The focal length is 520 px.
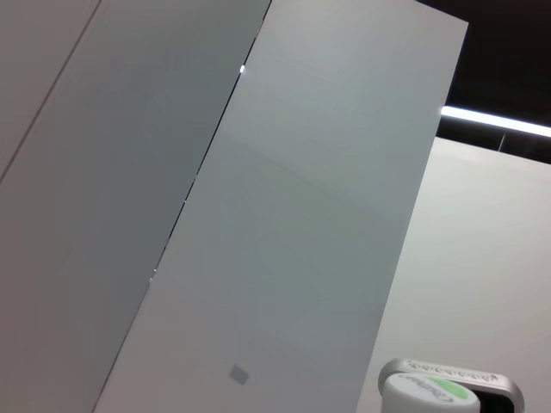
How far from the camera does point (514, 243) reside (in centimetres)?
276.7

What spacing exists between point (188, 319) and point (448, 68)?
2.238 ft

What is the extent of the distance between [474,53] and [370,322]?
9.972ft

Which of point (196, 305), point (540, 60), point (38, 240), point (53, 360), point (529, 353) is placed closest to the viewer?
point (38, 240)

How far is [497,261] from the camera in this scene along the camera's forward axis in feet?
8.931

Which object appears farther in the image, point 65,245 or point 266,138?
point 266,138

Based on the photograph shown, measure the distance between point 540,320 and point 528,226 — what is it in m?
0.499

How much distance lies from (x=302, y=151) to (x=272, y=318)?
30.9 cm

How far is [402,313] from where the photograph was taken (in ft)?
8.573

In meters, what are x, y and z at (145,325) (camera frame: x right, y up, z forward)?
(-0.207, -0.196, 0.881)

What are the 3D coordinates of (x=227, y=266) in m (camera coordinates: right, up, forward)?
(-0.073, -0.100, 0.912)

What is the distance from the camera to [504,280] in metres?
2.685

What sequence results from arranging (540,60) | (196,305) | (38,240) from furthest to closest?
(540,60), (196,305), (38,240)

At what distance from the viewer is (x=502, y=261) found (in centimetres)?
272.6

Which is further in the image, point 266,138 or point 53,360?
point 266,138

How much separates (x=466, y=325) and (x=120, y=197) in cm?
227.9

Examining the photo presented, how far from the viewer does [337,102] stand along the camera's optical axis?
3.271ft

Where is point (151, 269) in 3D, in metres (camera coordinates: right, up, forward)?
(-0.202, -0.104, 0.898)

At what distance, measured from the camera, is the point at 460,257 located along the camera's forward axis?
2727mm

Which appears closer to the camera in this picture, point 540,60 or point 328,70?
point 328,70

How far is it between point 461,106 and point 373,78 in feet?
10.285

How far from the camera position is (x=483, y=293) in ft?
8.719

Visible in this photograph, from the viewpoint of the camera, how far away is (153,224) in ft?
2.816
